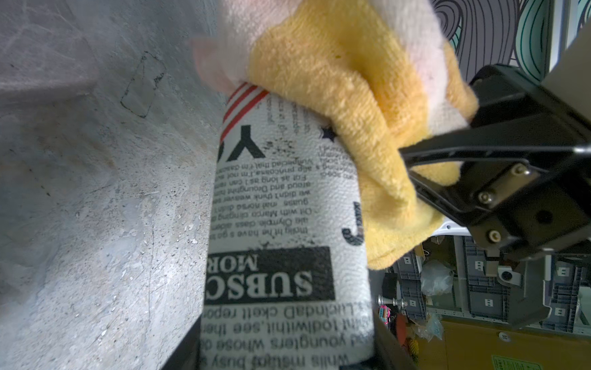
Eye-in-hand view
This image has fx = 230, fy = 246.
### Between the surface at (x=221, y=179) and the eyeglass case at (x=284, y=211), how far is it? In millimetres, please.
27 millimetres

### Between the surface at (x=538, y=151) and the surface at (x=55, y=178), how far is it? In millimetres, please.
250 millimetres

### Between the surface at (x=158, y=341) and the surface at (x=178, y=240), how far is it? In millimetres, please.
70 millimetres

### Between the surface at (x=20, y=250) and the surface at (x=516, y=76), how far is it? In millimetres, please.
288 millimetres

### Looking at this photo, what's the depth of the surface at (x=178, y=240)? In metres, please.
0.185 metres

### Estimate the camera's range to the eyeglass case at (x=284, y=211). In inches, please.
3.1 inches

